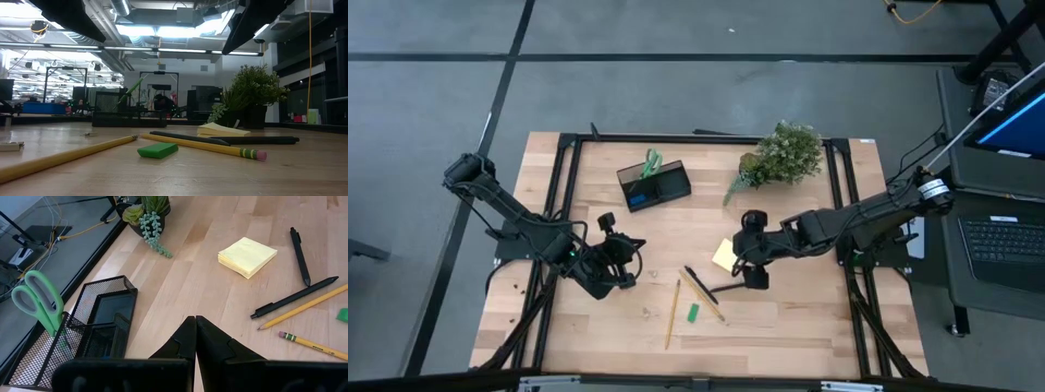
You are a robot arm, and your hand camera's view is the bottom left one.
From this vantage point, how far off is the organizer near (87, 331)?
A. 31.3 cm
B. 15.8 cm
A. 31.3 cm
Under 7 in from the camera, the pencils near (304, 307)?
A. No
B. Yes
A. No
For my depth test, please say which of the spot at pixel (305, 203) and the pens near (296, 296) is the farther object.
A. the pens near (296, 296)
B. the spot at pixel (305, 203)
B. the spot at pixel (305, 203)
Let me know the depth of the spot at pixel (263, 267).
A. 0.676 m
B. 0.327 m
B. 0.327 m
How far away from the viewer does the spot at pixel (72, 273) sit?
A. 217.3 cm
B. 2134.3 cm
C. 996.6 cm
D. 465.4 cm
A. 217.3 cm
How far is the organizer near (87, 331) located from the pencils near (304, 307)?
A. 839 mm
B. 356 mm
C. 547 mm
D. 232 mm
B. 356 mm
